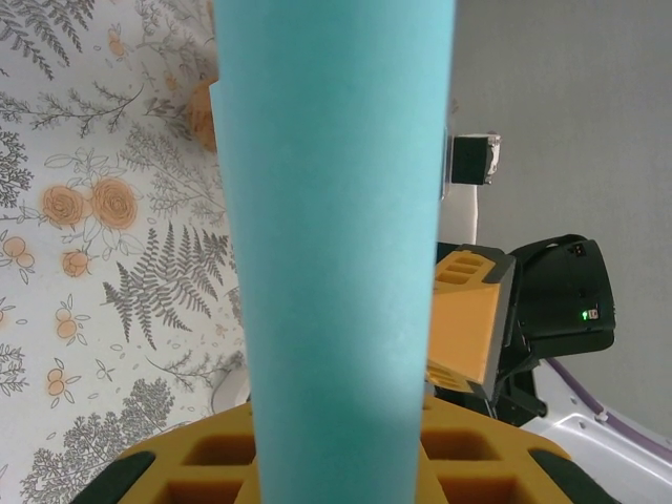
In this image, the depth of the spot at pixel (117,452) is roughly 29 cm.
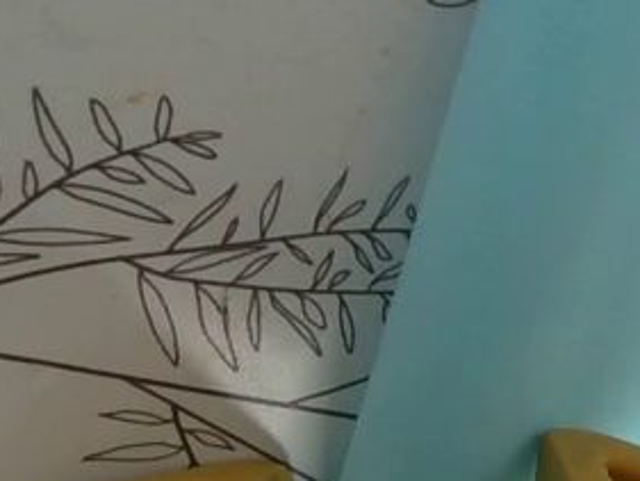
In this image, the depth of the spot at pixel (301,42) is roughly 7 cm.
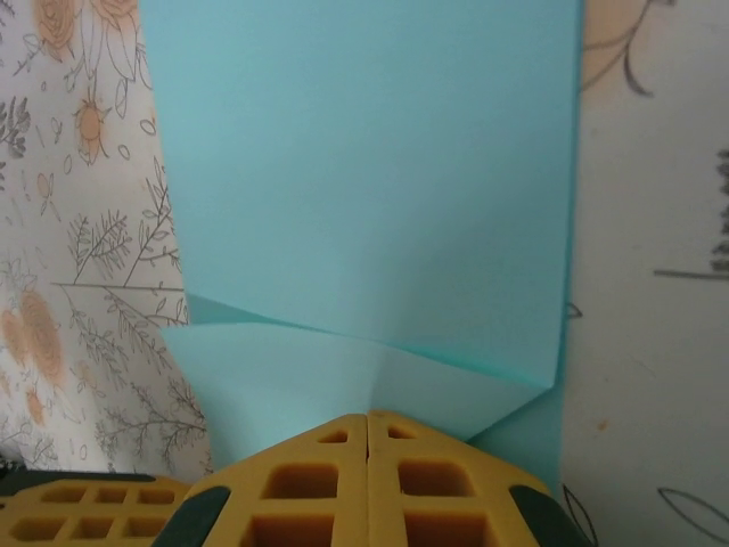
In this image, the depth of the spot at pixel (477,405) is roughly 8 cm.
